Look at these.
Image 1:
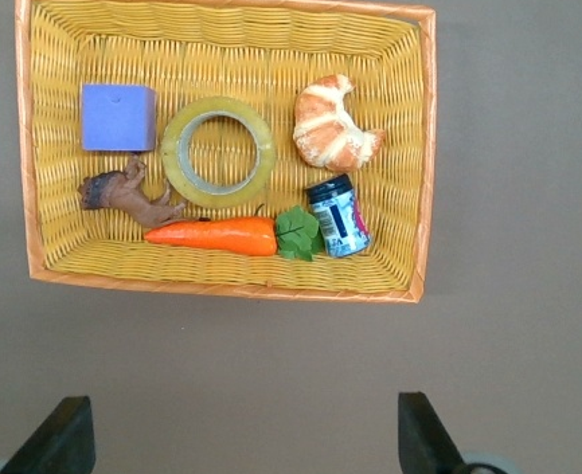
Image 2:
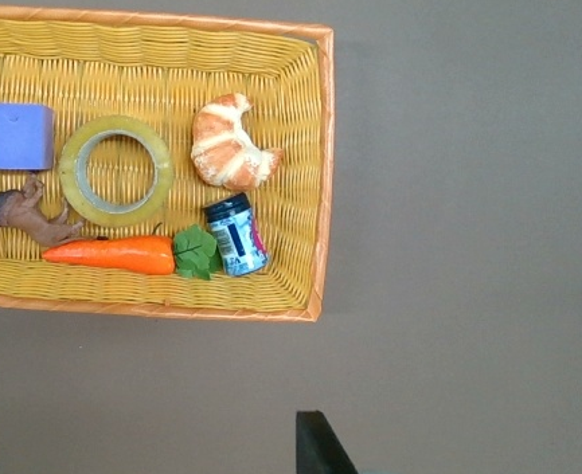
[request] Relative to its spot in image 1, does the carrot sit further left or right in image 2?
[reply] left
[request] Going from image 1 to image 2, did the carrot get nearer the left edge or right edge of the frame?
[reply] left edge
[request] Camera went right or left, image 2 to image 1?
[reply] left
